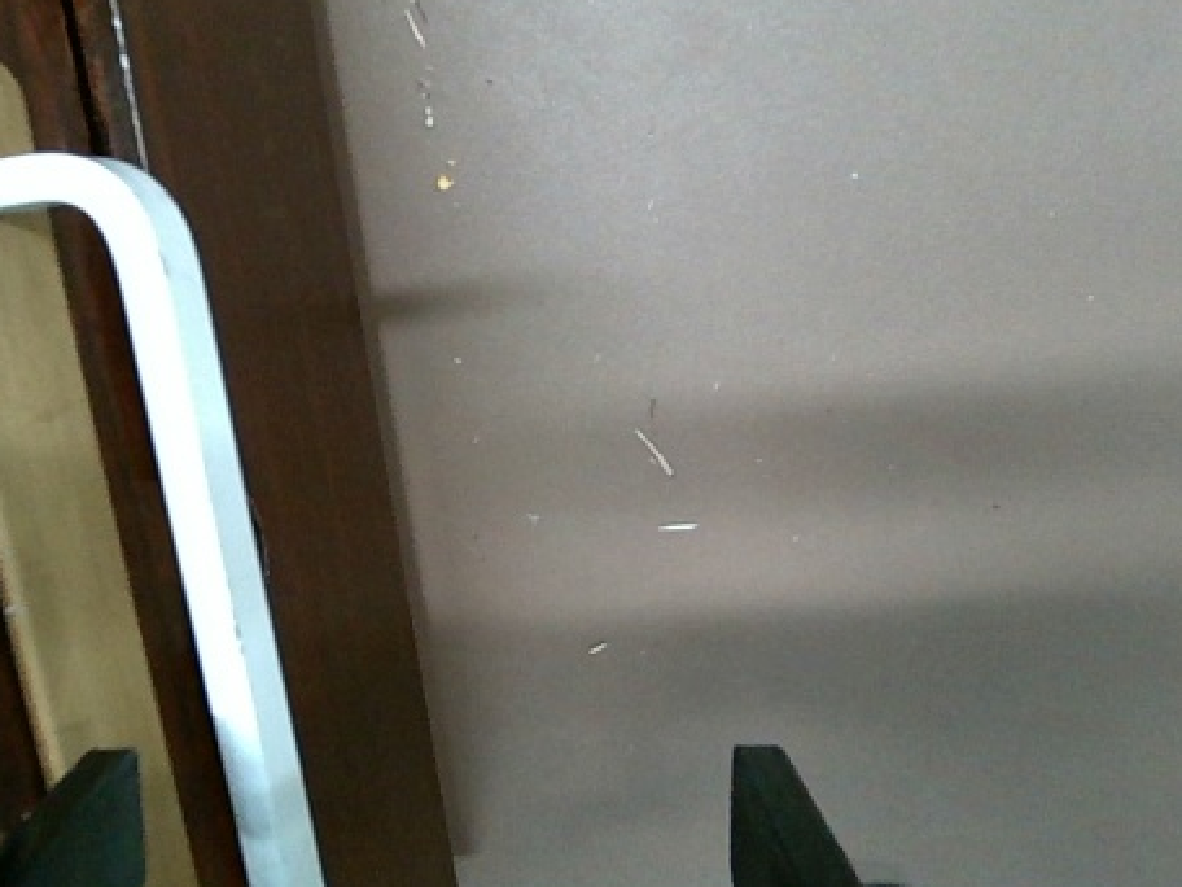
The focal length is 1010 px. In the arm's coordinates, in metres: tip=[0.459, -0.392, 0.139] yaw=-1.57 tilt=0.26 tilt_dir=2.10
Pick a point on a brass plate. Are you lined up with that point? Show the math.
Brass plate: at (3, 434)
Spot straight below the gripper: (576, 490)
Gap right in the image: about -0.067 m
Gap up in the image: about 0.057 m
Image right, in the arm's axes = (cos(yaw), sin(yaw)) = (cos(-1.57), sin(-1.57)) = (0.001, -1.000)
Image up, in the arm's axes = (-sin(yaw), cos(yaw)) = (1.000, 0.001)
Move = gap right * image right + gap up * image up = -0.067 * (0.001, -1.000) + 0.057 * (1.000, 0.001) = (0.057, 0.067) m
Goal = tip + move = (0.459, -0.392) + (0.057, 0.067) = (0.516, -0.325) m
Distance to move = sqrt(0.057^2 + 0.067^2) = 0.088 m
Lined up (within 0.02 m)? 0.088 >= 0.02, so no
